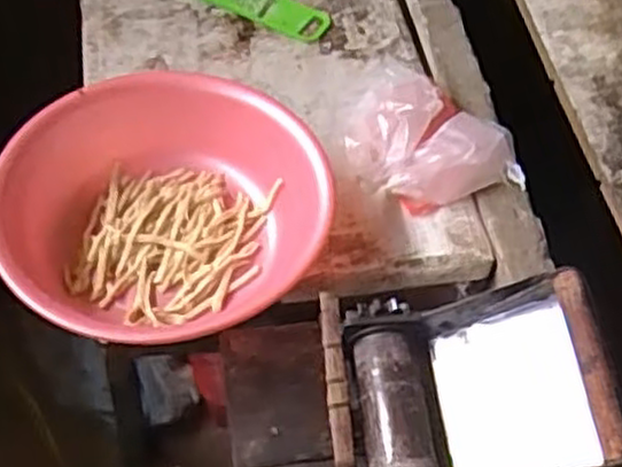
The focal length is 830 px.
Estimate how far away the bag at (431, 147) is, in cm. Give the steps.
Endpoints: (362, 80), (522, 186)
Actual size ≈ 28.4 cm
Apparent size = √((522 - 362)² + (186 - 80)²) = 192 px
Depth = focal length · actual size / apparent size = 830 · 28.4 / 192 = 122.8 cm
